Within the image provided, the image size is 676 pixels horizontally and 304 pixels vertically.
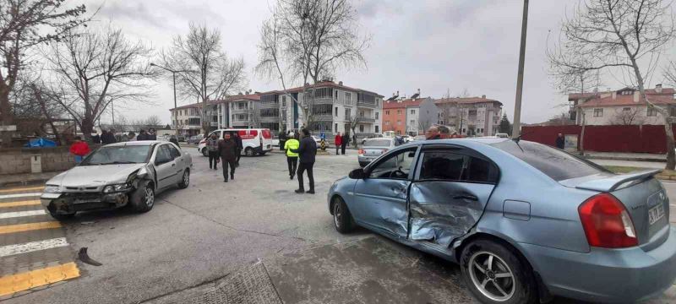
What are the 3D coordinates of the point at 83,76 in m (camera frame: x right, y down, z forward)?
(-12.60, -3.74, 15.19)

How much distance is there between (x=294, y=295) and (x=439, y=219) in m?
1.61

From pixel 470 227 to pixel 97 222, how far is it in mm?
6324

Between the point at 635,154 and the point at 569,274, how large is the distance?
98.4 ft

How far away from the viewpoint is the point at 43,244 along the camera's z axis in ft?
15.2

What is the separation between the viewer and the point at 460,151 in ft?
10.1

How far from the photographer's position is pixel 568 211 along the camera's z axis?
2150 millimetres

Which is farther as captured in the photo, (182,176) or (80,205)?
(182,176)

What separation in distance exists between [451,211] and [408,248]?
119 centimetres

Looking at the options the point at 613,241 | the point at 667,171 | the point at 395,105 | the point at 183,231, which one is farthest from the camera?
the point at 395,105

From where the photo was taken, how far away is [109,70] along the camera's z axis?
15.6 meters

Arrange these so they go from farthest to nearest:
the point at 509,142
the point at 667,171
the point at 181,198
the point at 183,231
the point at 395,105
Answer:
the point at 395,105 → the point at 667,171 → the point at 181,198 → the point at 183,231 → the point at 509,142

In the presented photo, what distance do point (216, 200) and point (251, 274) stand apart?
4495 millimetres

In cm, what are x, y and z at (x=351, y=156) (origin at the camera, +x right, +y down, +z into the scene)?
(96, 32, 2108)

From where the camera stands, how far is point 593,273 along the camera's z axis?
208cm

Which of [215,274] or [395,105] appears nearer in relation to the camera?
[215,274]

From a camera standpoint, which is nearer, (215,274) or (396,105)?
(215,274)

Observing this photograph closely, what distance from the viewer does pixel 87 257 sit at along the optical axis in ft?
13.4

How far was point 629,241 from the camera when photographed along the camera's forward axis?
2.08 meters

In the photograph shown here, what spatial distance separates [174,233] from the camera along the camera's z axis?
498 cm

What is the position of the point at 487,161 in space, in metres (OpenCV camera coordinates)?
(1.37, 0.09, 2.80)

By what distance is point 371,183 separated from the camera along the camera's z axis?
4145 millimetres

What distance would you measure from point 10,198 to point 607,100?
213ft
